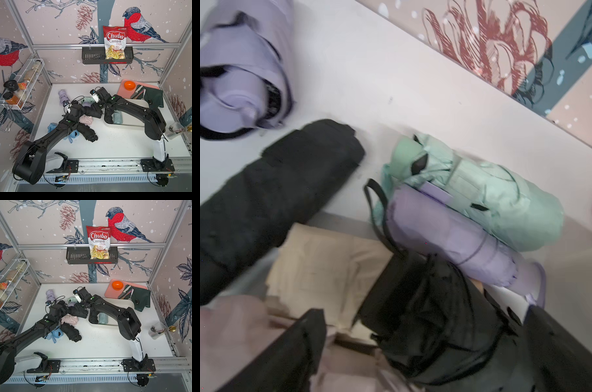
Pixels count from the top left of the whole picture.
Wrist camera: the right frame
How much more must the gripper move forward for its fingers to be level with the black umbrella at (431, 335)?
15 millimeters.
